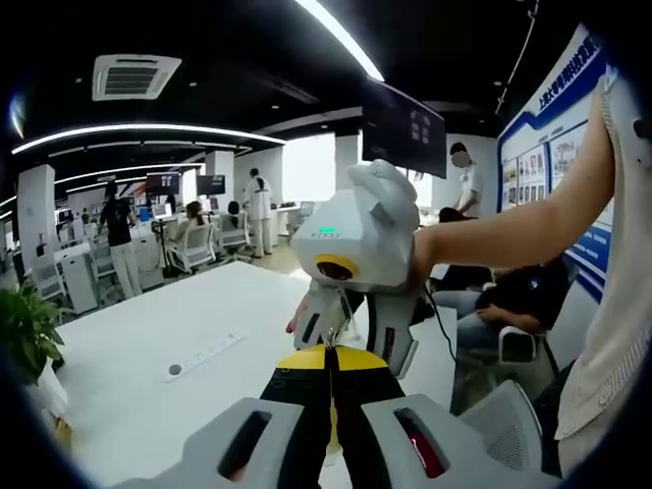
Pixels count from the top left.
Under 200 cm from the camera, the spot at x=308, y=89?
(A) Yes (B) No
(B)
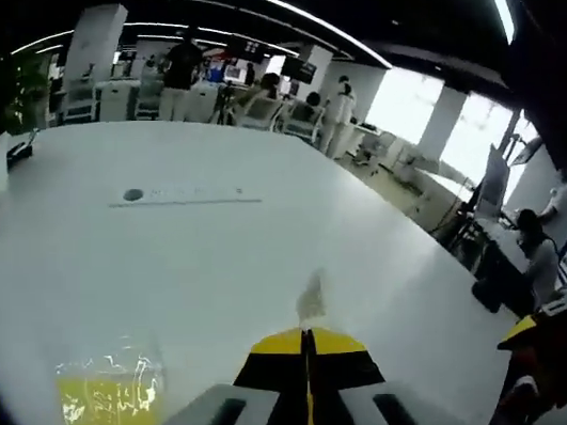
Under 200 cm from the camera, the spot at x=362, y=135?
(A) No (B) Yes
(A)
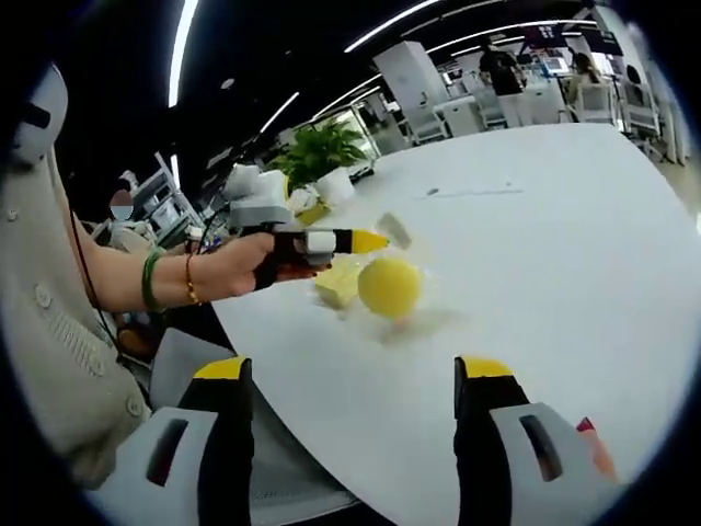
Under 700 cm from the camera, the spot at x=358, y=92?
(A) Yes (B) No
(A)
